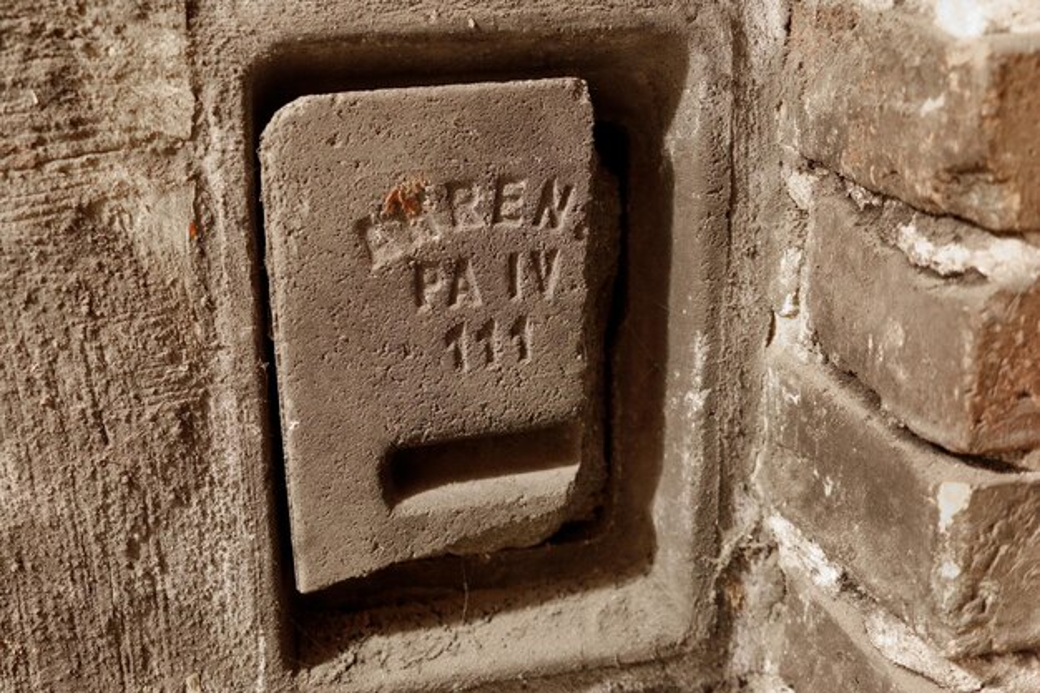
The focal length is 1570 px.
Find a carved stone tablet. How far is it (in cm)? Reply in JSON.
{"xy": [436, 319], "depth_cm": 65.9}
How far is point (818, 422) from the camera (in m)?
0.672
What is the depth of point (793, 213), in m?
0.691
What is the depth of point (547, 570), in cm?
75.3
